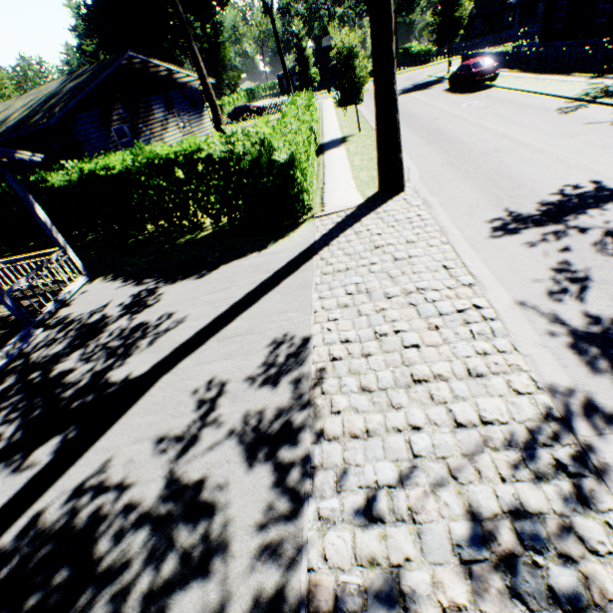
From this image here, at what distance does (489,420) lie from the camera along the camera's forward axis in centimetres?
399

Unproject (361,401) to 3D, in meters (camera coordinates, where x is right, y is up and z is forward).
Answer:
(0.80, -1.39, 4.65)

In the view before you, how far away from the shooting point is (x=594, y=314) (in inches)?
196

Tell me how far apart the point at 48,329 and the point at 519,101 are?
77.6ft

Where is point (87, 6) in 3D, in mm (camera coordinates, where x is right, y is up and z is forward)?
(-35049, 47919, 52005)

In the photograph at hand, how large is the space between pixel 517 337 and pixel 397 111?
765 cm

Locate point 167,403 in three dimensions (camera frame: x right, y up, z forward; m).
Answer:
(-2.39, -1.67, 5.50)

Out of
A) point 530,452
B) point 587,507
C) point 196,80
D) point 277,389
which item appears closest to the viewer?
point 587,507

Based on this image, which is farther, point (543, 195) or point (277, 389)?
point (543, 195)

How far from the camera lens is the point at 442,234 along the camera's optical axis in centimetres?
791

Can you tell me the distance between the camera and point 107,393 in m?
6.05

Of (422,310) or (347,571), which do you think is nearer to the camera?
(347,571)

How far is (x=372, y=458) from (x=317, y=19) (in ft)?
343

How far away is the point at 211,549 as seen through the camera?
358 cm

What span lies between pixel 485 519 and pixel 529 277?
15.0 ft

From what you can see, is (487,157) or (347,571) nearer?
(347,571)

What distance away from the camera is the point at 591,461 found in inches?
134

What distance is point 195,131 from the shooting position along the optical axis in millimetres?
23430

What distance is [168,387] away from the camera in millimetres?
5807

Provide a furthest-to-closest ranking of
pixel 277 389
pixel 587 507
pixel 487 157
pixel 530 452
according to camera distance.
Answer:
pixel 487 157
pixel 277 389
pixel 530 452
pixel 587 507

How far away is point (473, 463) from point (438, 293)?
3.29 meters

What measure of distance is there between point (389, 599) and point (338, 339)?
11.8ft

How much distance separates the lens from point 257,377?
18.1 feet
